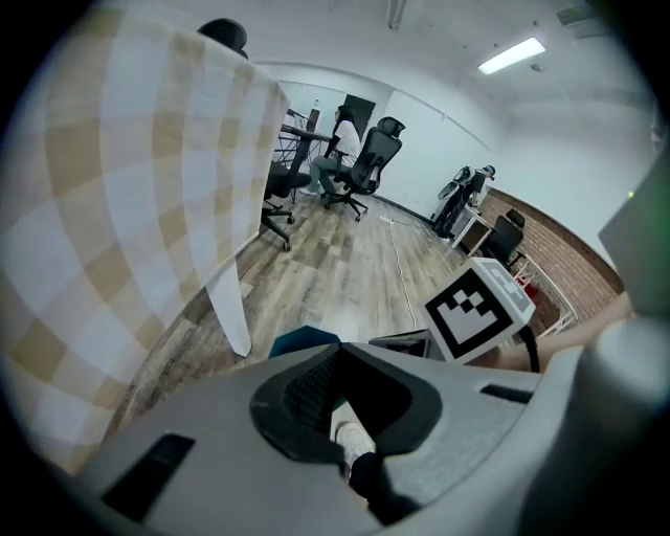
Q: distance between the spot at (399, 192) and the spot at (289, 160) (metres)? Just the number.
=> 2.20
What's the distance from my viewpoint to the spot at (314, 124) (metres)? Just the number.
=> 2.47
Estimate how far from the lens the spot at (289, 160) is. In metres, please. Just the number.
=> 2.31
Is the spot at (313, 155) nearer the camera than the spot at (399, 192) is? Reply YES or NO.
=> YES
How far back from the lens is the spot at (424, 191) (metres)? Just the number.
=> 2.85
